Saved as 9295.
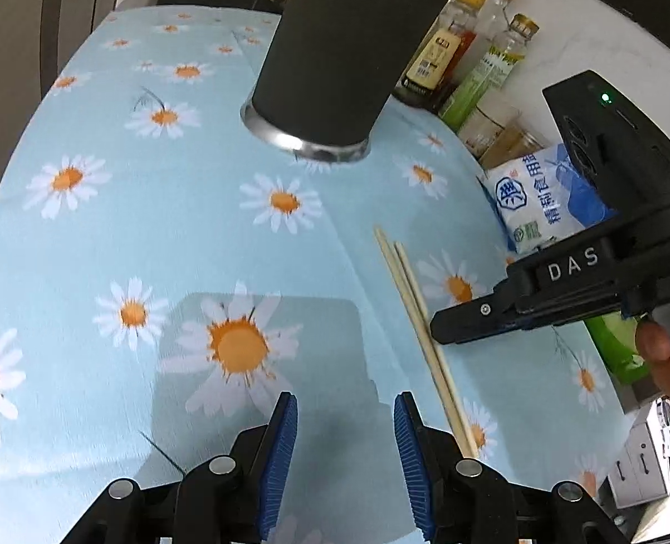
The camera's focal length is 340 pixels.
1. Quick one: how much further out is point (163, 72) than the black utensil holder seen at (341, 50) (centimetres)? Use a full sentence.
Point (163, 72) sits deeper in the scene than the black utensil holder seen at (341, 50), by 8 cm.
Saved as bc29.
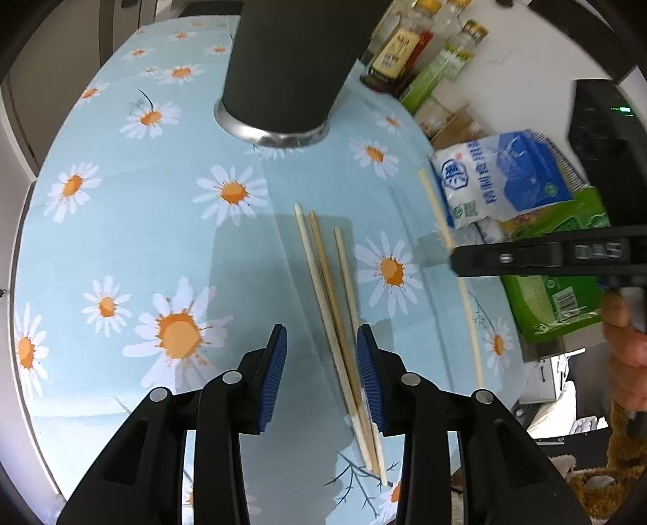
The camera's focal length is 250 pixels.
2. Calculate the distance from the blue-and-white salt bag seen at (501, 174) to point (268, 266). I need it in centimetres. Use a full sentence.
The straight-line distance between the blue-and-white salt bag seen at (501, 174) and point (268, 266) is 27 cm.
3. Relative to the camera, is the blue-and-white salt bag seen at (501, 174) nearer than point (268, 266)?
No.
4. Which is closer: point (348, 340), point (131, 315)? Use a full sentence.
In this photo, of point (348, 340) and point (131, 315), the one closer to the camera is point (131, 315).
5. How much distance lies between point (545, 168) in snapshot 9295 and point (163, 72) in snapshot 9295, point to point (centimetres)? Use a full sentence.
From point (545, 168) in snapshot 9295 to point (163, 72) in snapshot 9295 it is 40 cm.
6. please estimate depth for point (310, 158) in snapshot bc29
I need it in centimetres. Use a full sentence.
Point (310, 158) in snapshot bc29 appears at a camera distance of 20 cm.
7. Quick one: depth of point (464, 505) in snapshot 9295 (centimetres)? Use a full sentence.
Point (464, 505) in snapshot 9295 is at a depth of 6 cm.
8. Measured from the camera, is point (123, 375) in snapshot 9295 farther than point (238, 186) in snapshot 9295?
No.
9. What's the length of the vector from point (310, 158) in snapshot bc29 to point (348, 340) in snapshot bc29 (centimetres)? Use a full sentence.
The distance separating point (310, 158) in snapshot bc29 and point (348, 340) in snapshot bc29 is roughly 15 cm.
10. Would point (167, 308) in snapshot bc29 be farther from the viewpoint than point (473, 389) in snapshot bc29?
No.
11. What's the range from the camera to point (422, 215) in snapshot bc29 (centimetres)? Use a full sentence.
Point (422, 215) in snapshot bc29 sits 23 cm from the camera.
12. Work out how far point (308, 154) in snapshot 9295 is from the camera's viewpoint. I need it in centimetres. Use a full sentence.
Along the camera's viewing axis, point (308, 154) in snapshot 9295 is 26 cm out.
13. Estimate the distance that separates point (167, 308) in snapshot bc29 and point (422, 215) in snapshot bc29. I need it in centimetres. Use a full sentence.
The real-world distance between point (167, 308) in snapshot bc29 and point (422, 215) in snapshot bc29 is approximately 23 cm.
